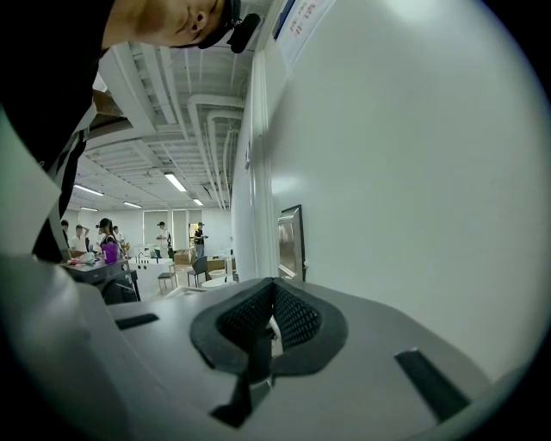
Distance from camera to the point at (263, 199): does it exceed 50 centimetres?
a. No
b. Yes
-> a
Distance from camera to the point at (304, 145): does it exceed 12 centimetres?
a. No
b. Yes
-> b
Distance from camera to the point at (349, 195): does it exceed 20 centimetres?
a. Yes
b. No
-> b
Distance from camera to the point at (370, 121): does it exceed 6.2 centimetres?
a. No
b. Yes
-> b
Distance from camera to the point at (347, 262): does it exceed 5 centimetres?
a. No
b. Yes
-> b
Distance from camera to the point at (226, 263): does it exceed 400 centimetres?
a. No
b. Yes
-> a
